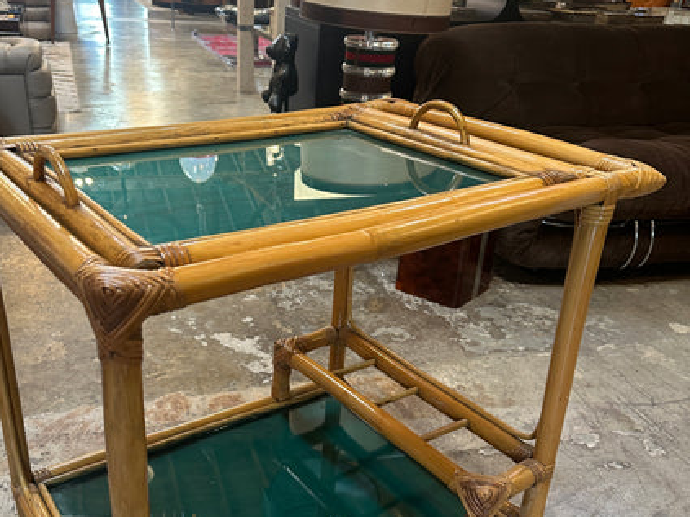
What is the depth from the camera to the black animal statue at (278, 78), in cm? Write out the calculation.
Edge pixels: (285, 34), (277, 113)
Actual size across the line of sight ≈ 33.8 cm
Size in the image = √((285 - 277)² + (113 - 34)²) = 79 px
Focal length ≈ 740 px
Depth = focal length · actual size / size in the image = 740 · 33.8 / 79 = 316.6 cm
